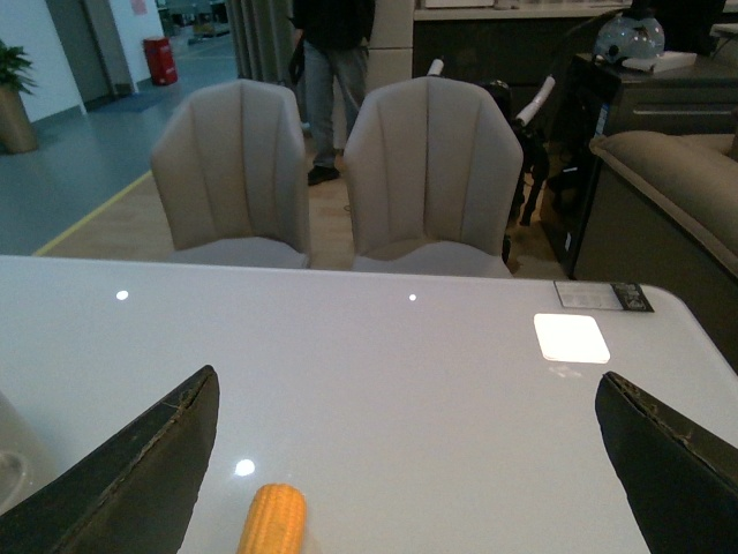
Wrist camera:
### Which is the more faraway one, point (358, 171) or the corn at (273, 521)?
Point (358, 171).

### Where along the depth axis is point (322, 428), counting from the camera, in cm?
~52.3 cm.

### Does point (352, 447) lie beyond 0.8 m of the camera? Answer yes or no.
No.

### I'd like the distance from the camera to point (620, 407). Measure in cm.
~9.1 cm.

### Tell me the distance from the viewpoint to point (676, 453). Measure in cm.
~7.6 cm.

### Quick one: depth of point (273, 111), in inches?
~44.2 in.

